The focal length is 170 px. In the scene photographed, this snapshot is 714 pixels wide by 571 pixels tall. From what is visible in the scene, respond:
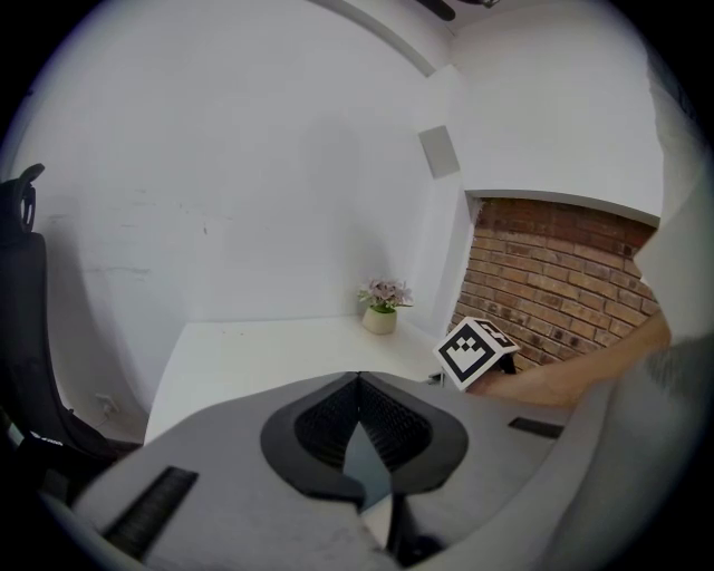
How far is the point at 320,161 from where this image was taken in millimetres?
469

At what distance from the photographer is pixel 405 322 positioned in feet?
2.416

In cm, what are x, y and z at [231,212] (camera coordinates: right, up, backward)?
(-34.9, 19.7, -37.7)

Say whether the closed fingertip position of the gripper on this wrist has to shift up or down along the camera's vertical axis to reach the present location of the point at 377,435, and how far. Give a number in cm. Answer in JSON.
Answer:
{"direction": "down", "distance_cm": 3.8}

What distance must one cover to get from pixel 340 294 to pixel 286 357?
0.321m

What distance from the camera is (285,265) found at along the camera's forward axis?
0.498 m

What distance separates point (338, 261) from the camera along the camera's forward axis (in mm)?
597

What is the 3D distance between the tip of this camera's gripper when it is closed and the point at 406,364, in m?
0.385

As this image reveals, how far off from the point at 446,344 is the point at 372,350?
315 millimetres

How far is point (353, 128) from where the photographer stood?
48.6cm

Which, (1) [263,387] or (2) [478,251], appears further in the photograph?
(2) [478,251]

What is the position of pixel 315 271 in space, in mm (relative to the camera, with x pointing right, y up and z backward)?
(-148, 43, -558)

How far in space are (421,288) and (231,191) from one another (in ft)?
2.787

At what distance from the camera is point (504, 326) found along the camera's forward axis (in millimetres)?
642

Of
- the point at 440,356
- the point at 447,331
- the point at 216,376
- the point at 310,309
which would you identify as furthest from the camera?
the point at 447,331

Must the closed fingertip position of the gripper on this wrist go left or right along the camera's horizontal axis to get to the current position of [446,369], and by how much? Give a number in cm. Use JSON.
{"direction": "right", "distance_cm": 9.7}

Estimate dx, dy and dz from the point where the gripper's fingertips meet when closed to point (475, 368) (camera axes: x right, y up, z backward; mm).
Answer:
(119, -39, -40)

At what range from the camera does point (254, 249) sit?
0.437 m

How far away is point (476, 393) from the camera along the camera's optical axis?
14.7 centimetres

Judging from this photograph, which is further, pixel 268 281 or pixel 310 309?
pixel 310 309

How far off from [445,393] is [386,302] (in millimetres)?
479

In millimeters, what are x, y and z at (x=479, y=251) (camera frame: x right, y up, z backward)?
(639, 174, -776)

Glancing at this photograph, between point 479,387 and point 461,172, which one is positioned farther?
point 461,172

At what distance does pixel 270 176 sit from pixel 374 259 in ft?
1.546

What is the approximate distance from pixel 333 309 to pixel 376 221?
38.7 cm

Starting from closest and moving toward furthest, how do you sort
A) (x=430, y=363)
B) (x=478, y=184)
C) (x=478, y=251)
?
(x=430, y=363)
(x=478, y=184)
(x=478, y=251)

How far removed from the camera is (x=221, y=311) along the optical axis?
41.7 cm
